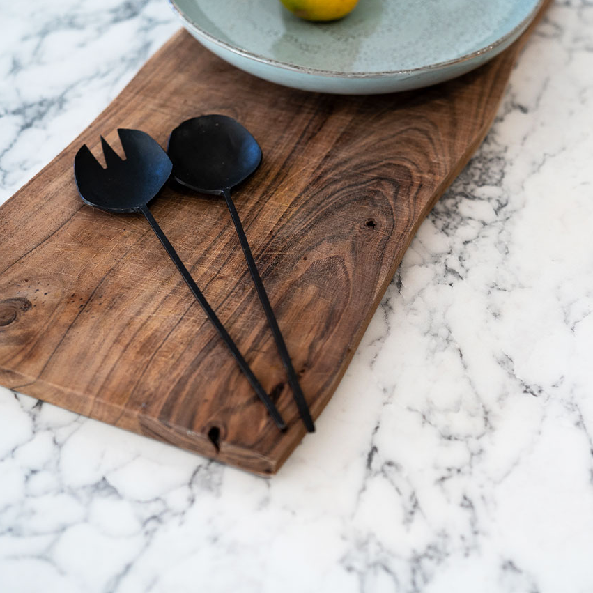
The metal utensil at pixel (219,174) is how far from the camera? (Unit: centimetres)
66.5 cm
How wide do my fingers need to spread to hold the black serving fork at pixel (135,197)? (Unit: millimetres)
53 mm
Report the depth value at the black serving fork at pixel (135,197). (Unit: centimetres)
64.9 cm
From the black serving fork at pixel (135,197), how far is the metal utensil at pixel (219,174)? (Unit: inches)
2.3 in
